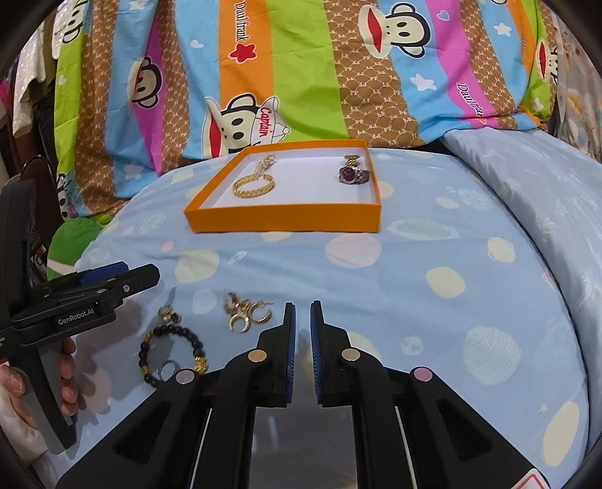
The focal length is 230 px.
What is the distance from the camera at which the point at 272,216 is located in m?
0.22

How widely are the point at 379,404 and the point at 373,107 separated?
1.739 feet

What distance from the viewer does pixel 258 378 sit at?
7.1cm

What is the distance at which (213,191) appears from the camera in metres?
0.29

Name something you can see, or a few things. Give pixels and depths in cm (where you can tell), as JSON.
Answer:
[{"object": "gold chain bracelet", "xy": [254, 186]}, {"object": "wristwatch", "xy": [353, 173], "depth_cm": 28.3}, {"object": "pale blue blanket", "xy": [527, 180]}, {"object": "orange tray", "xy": [282, 222], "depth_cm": 22.5}, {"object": "small ring", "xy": [169, 367]}, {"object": "striped cartoon-monkey quilt", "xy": [301, 67], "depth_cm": 41.2}]

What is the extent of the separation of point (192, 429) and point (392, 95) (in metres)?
0.58

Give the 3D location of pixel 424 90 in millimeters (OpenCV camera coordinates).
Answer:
(280, -371, 382)

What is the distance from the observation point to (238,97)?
1.459 feet

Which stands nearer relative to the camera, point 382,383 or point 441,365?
point 382,383

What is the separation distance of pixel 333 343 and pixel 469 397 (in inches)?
4.09

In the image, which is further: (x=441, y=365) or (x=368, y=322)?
(x=368, y=322)

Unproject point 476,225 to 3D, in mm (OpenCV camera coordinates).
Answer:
(188, -30, 200)

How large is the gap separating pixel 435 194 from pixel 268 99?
414 millimetres

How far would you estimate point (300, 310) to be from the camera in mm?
165

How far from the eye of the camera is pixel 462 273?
0.16 metres

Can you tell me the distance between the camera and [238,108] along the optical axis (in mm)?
451

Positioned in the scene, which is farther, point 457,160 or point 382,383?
point 457,160

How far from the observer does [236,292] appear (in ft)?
0.61
